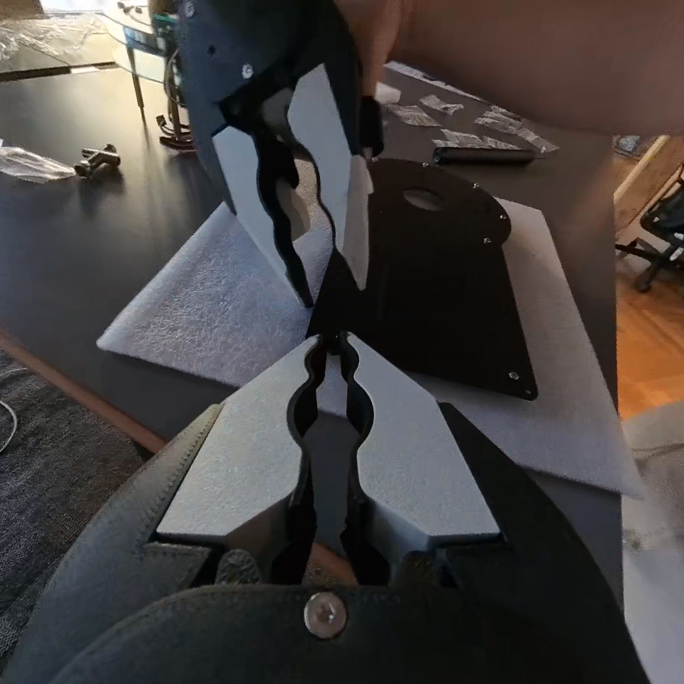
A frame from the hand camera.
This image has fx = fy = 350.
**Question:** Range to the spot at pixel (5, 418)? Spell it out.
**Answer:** One thousand one hundred thirty millimetres.

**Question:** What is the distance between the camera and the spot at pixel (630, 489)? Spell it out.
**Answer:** One hundred seventy-two millimetres.

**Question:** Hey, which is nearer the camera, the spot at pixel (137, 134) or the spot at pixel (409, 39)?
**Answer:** The spot at pixel (409, 39).

